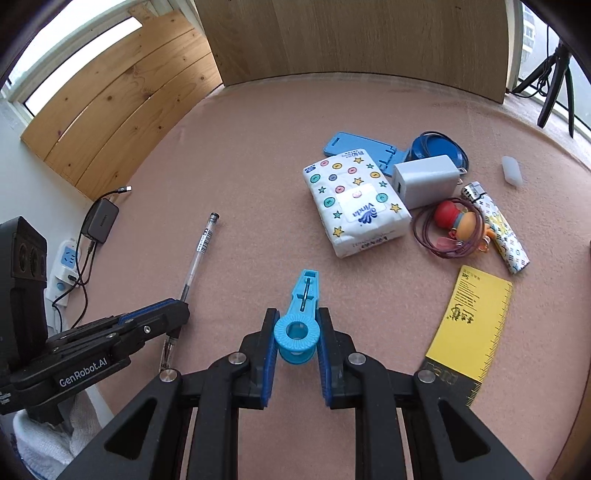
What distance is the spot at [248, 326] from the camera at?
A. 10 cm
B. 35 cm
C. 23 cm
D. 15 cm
D.
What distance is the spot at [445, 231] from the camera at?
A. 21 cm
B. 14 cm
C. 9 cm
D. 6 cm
B.
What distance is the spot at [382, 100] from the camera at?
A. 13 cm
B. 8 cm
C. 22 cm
C.
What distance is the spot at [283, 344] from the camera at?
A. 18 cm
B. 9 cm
B.
